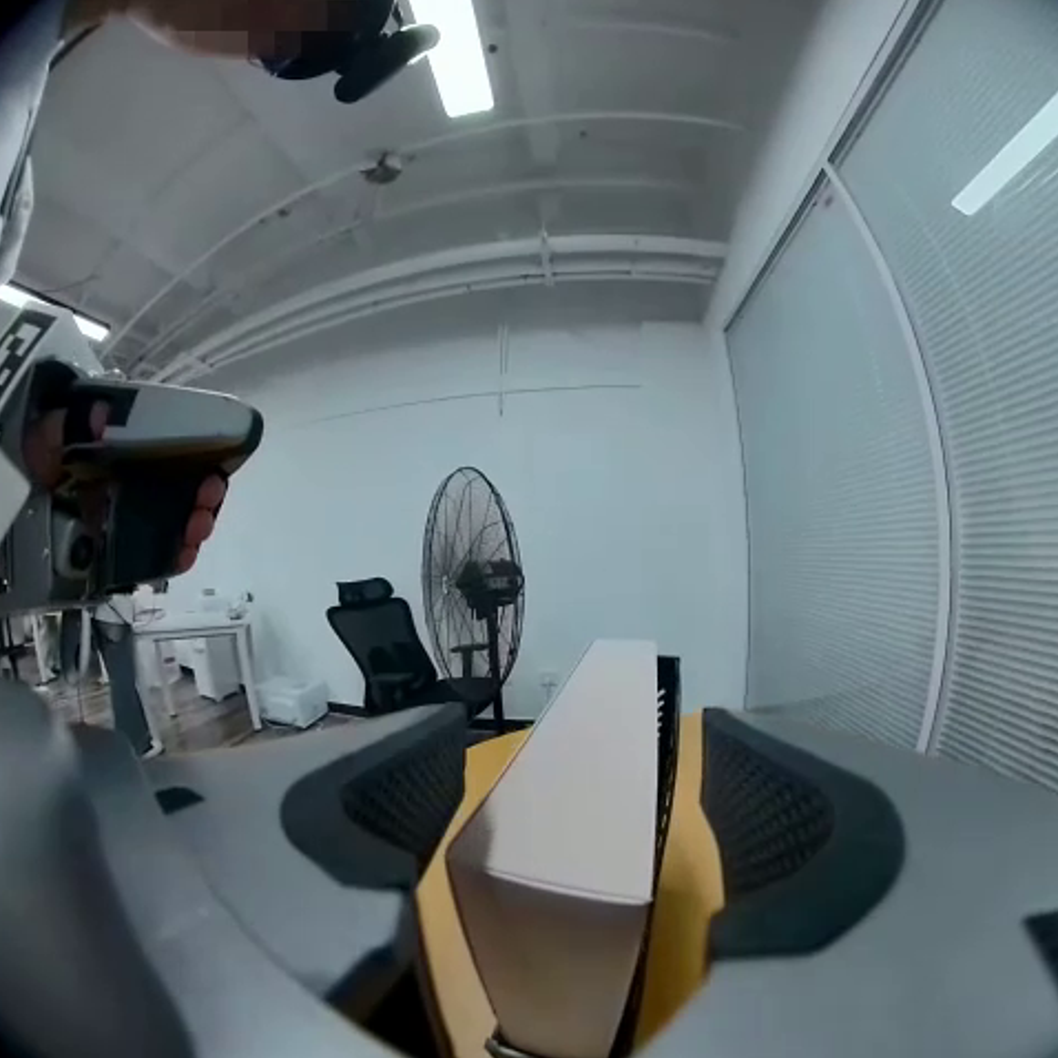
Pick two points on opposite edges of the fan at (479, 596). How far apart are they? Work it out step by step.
Actual size ≈ 36.7 cm
Edges: (423, 596), (523, 596)
Apparent size = 523 - 423 = 100 px
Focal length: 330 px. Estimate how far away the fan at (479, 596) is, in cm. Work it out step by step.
Distance from the camera = focal length · actual size / apparent size = 330 · 36.7 / 100 = 121.1 cm
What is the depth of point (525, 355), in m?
2.091
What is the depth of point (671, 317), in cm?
206.0
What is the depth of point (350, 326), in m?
2.161
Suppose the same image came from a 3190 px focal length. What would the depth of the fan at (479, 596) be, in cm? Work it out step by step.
Distance from the camera = focal length · actual size / apparent size = 3190 · 36.7 / 100 = 1170.7 cm
